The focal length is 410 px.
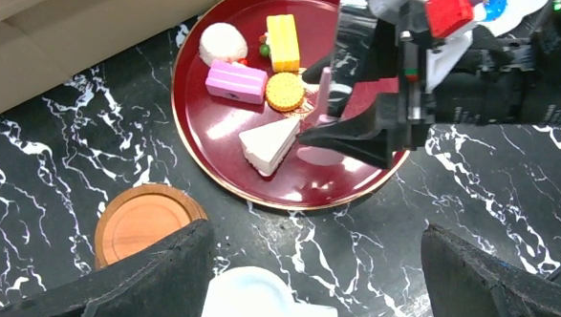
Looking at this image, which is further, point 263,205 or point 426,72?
point 263,205

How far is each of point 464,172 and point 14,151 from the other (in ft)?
1.748

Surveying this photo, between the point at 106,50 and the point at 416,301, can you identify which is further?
the point at 106,50

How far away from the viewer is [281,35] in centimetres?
51.0

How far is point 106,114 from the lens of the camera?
0.518 meters

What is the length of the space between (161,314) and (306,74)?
0.272 metres

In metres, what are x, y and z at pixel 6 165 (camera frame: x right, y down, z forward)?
(-0.310, 0.009, 0.500)

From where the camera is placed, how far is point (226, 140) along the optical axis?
1.648ft

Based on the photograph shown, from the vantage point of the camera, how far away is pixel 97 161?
0.501 meters

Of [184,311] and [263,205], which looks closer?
[184,311]

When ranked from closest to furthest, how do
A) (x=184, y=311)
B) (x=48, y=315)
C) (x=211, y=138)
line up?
(x=48, y=315), (x=184, y=311), (x=211, y=138)

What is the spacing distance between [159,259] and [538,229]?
0.502 m

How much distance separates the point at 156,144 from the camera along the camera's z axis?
0.506 m

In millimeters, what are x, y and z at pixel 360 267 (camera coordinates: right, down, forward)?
(92, 125, 459)

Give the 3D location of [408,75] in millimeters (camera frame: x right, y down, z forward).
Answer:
(75, -48, 237)

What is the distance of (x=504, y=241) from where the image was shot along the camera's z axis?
464 mm

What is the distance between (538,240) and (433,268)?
0.431 metres

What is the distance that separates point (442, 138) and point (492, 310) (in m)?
0.454

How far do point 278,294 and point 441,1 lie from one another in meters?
0.278

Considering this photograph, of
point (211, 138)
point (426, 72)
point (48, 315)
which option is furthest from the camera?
point (211, 138)

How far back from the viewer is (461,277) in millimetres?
100

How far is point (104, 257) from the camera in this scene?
1.394ft

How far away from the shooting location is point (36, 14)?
1.364ft
